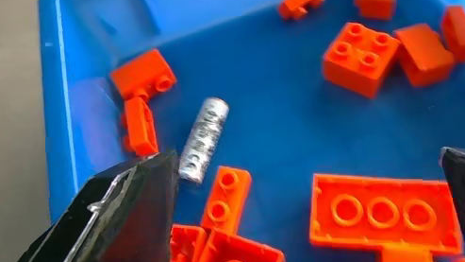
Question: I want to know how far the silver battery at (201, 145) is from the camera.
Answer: The depth is 18.1 cm.

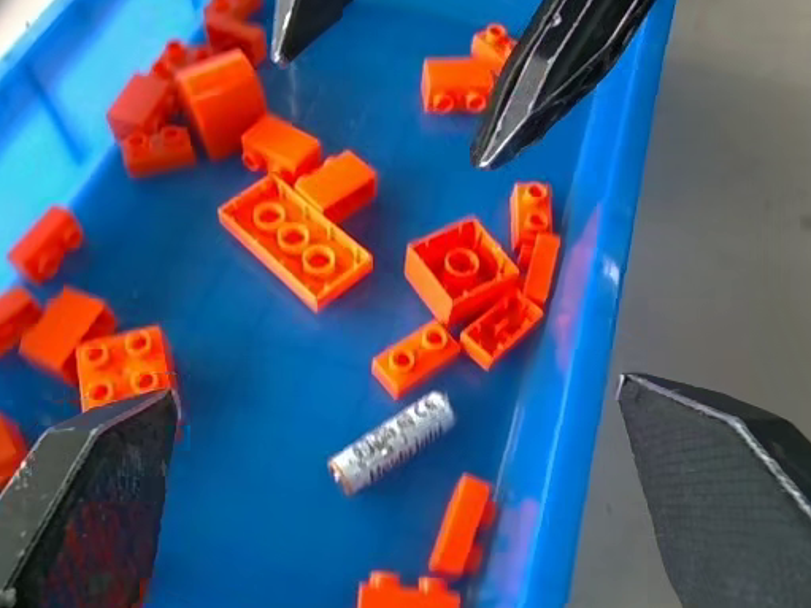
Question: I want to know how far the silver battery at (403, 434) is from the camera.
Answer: The depth is 20.4 cm.

